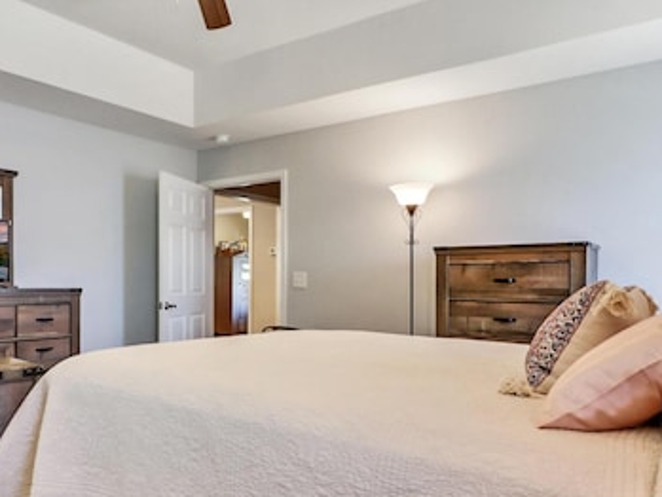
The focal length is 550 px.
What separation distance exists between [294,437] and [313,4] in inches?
114

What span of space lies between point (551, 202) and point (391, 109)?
125cm

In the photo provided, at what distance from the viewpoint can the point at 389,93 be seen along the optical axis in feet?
12.3

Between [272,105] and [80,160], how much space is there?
1.58m

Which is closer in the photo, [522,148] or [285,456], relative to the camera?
[285,456]

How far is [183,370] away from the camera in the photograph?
1.51 metres

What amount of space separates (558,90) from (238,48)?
2.07 meters

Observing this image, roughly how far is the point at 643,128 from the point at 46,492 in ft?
11.4

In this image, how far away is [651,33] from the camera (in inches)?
119

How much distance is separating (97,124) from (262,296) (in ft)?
14.1

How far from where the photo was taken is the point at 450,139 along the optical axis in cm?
399

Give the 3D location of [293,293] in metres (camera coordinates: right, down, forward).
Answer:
(-0.34, 0.38, 4.61)

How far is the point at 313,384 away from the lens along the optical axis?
1.39m

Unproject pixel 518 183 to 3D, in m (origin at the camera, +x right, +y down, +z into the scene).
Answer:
(1.16, -0.40, 3.74)

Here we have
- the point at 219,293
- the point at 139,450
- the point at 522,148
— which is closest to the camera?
the point at 139,450

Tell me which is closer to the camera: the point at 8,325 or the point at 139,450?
the point at 139,450

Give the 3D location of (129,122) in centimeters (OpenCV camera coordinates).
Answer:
(-156, -97, 416)

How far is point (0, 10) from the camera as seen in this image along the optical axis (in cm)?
305

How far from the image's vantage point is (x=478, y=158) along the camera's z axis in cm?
389

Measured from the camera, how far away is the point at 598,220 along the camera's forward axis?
11.5 ft

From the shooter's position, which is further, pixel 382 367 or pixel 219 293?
pixel 219 293

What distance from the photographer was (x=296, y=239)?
15.1 ft

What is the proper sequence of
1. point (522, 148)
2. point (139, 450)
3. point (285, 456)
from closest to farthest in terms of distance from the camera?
point (285, 456)
point (139, 450)
point (522, 148)
